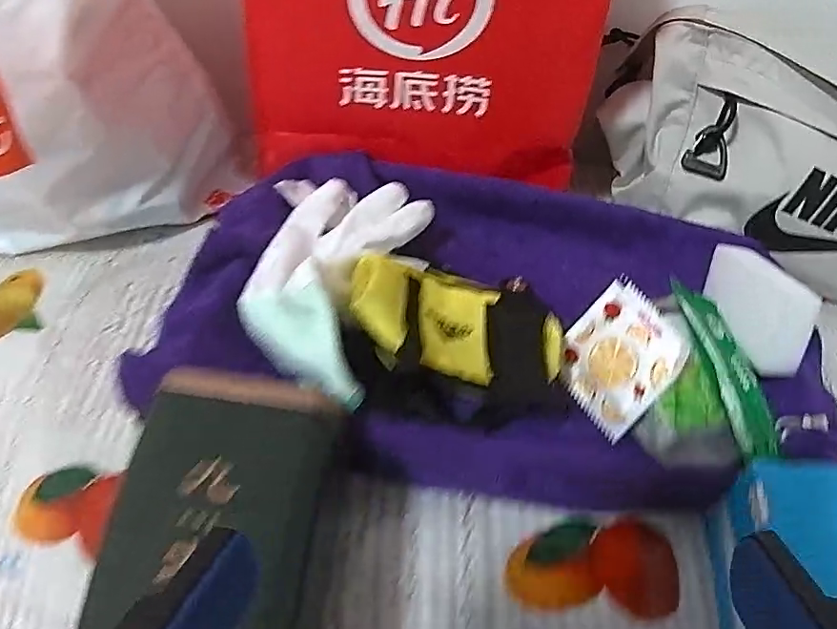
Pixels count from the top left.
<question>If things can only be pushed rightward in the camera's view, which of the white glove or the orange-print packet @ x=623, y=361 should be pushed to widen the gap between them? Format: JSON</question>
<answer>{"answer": "the orange-print packet"}</answer>
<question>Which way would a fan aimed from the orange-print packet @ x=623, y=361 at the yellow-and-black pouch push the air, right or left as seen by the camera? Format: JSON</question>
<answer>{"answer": "left"}</answer>
